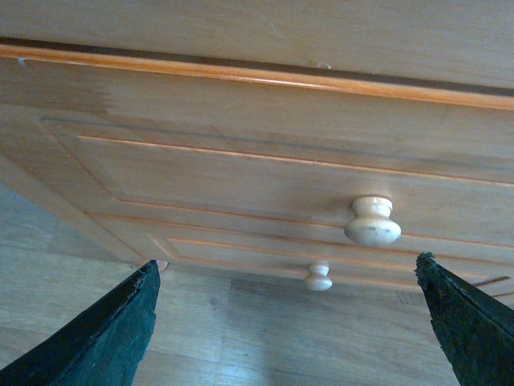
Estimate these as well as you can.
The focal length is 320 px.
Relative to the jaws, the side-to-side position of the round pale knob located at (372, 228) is 4.1 centimeters to the right.
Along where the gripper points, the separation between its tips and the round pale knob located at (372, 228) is 3.5 centimeters.
